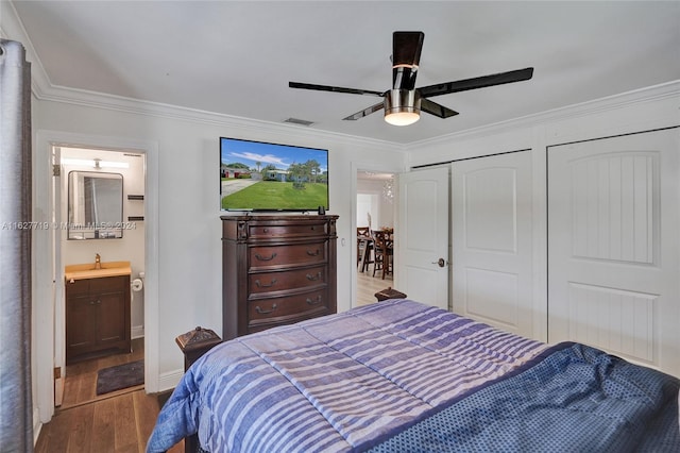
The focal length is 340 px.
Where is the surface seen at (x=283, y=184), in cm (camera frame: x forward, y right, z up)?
(330, -56, 41)

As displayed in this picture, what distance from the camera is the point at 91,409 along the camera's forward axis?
8.14 feet

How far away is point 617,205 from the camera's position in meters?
2.61

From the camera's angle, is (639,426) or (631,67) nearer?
(639,426)

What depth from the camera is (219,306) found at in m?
3.00

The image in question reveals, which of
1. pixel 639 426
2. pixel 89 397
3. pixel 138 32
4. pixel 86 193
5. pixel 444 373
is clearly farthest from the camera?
pixel 86 193

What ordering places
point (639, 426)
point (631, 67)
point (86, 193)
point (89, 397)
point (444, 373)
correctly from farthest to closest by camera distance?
1. point (86, 193)
2. point (89, 397)
3. point (631, 67)
4. point (444, 373)
5. point (639, 426)

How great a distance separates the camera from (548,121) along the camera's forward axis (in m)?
2.99

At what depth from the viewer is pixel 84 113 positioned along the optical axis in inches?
96.4

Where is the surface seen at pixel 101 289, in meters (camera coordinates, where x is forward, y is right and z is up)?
(3.31, -2.35, -0.62)

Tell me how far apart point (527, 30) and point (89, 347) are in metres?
4.31

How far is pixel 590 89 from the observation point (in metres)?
2.44

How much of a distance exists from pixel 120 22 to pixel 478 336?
2.27m

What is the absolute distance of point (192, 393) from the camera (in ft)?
4.76

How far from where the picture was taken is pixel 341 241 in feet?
12.4

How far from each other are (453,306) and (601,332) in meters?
1.38

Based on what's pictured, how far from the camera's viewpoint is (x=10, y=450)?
1.33 meters

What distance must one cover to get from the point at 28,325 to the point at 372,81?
223 cm

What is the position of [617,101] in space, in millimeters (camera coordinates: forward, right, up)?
(2566, 2120, 953)

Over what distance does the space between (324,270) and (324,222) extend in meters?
0.42

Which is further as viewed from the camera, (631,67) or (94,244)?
(94,244)

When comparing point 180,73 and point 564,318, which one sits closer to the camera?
point 180,73

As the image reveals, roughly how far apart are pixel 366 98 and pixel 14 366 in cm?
248
